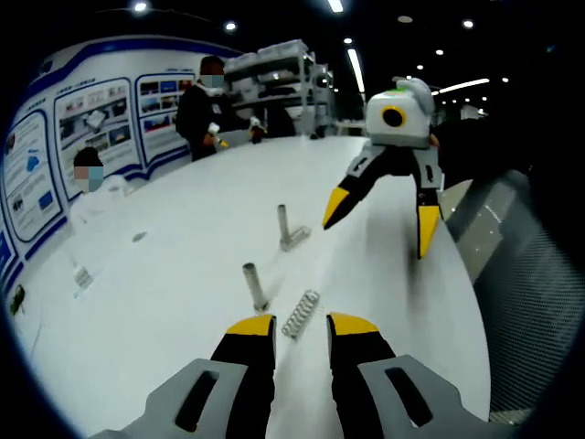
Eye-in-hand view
Would the surface at (154,133) be more than 70 centimetres from the camera in this shot? (Y/N)
Y
Would the surface at (240,310) be more than 7 centimetres from the camera in this shot? (Y/N)
Y
Would the surface at (413,125) be more than 8 centimetres from the camera in this shot? (Y/N)
Y
Would the surface at (296,124) be more than 100 centimetres from the camera in this shot? (Y/N)
Y
Would the surface at (332,187) be more than 33 centimetres from the camera in this shot? (Y/N)
Y
